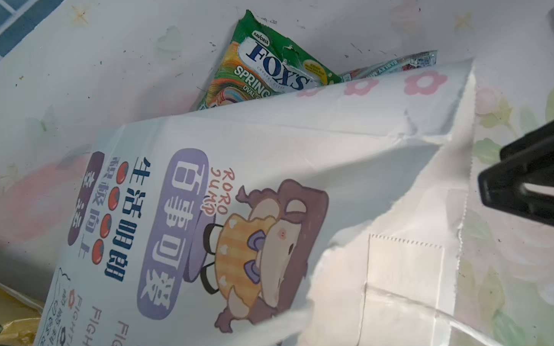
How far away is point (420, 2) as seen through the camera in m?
0.337

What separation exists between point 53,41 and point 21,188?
0.606 feet

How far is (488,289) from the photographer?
25.3 centimetres

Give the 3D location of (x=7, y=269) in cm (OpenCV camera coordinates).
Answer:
(-32.9, 11.0, 31.0)

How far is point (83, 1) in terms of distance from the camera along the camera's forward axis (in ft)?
1.268

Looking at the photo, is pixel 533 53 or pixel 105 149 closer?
pixel 105 149

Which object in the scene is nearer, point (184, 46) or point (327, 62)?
point (327, 62)

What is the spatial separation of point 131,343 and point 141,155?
0.328 ft

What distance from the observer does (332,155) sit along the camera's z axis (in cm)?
11.3

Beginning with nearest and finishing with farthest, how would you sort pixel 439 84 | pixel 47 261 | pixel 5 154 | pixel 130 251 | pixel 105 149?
pixel 439 84
pixel 130 251
pixel 105 149
pixel 47 261
pixel 5 154

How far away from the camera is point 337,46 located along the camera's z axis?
334mm

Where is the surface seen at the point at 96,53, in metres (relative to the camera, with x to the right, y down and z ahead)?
(-0.233, -0.140, 0.367)

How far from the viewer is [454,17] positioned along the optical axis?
32.9 cm

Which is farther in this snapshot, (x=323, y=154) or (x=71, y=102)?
(x=71, y=102)

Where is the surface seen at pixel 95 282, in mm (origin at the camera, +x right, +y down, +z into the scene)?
(-106, 60, 145)

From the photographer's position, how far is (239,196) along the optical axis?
5.04 inches

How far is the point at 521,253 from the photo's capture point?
256 mm

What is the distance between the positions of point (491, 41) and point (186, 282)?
402mm

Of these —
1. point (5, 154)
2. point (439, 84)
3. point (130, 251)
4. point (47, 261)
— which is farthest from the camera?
point (5, 154)

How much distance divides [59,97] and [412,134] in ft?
1.406

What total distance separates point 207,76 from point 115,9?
6.11 inches

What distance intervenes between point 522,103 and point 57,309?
466 mm

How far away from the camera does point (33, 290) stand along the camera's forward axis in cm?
30.0
